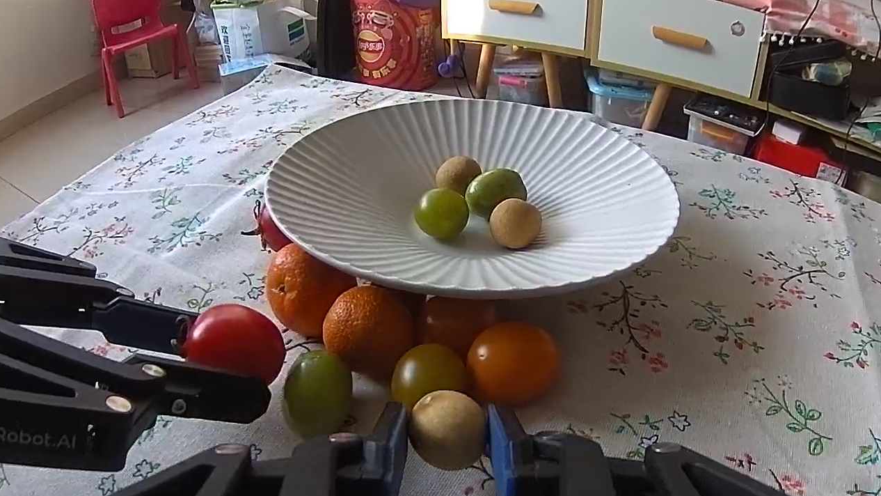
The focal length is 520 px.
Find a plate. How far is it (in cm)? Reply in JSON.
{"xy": [344, 193], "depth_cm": 27.2}
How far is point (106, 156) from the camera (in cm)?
126.2
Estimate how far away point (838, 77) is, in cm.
75.5
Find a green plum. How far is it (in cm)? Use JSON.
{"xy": [440, 212], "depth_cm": 25.8}
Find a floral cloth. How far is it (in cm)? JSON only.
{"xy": [811, 338], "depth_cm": 21.0}
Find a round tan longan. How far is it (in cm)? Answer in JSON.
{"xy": [518, 221], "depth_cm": 25.0}
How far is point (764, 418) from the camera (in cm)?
17.9
